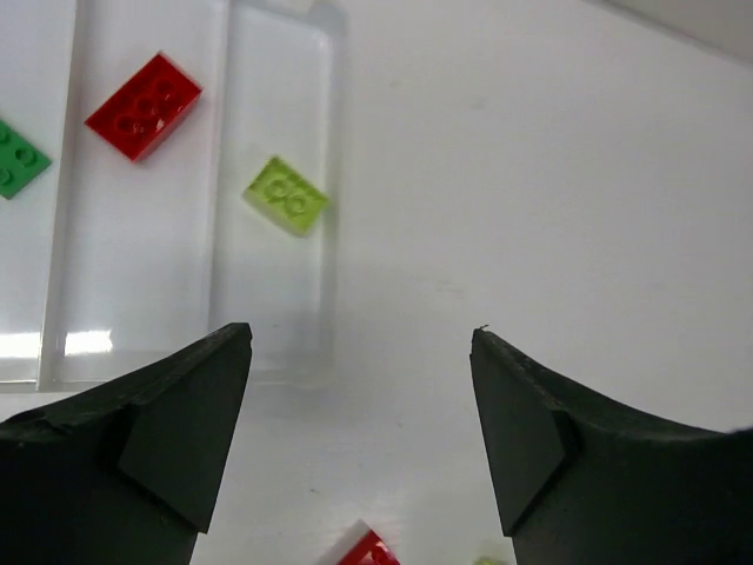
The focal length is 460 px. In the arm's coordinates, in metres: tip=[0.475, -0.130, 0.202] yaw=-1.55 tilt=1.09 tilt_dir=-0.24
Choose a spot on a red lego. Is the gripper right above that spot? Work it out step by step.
Red lego: at (153, 102)
Spot straight below the gripper: (250, 346)
Error right in the picture ≈ -0.070 m
Error up in the picture ≈ 0.142 m
Picture right, in the arm's axes = (cos(yaw), sin(yaw)) = (cos(-1.55), sin(-1.55)) = (0.021, -1.000)
Picture up, in the arm's axes = (-sin(yaw), cos(yaw)) = (1.000, 0.021)
Move = error right × picture right + error up × picture up = -0.070 × (0.021, -1.000) + 0.142 × (1.000, 0.021) = (0.141, 0.073) m
Goal = tip + move = (0.475, -0.130) + (0.141, 0.073) = (0.616, -0.057) m
Distance to move = √(0.141² + 0.073²) = 0.159 m
Lined up (within 0.02 m)? 0.159 ≥ 0.02, so no
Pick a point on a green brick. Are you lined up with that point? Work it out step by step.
Green brick: at (280, 193)
Spot straight below the gripper: (250, 346)
Error right in the picture ≈ 0.010 m
Error up in the picture ≈ 0.100 m
Picture right, in the arm's axes = (cos(yaw), sin(yaw)) = (cos(-1.55), sin(-1.55)) = (0.021, -1.000)
Picture up, in the arm's axes = (-sin(yaw), cos(yaw)) = (1.000, 0.021)
Move = error right × picture right + error up × picture up = 0.010 × (0.021, -1.000) + 0.100 × (1.000, 0.021) = (0.100, -0.008) m
Goal = tip + move = (0.475, -0.130) + (0.100, -0.008) = (0.575, -0.138) m
Distance to move = √(0.100² + (-0.008)²) = 0.100 m
Lined up (within 0.02 m)? 0.100 ≥ 0.02, so no
